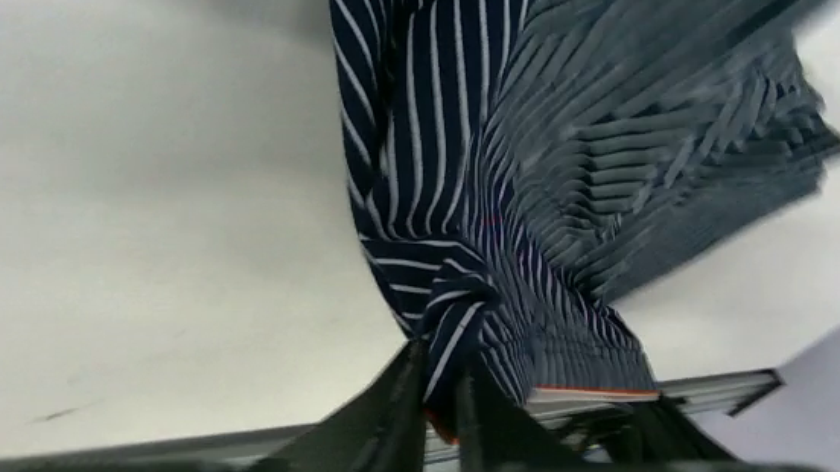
| the striped cloth at pixel 579,98 along-axis offset from the fingertips | 114mm |
| fingertip-to-striped cloth at pixel 579,98 lateral offset | right: 46mm |
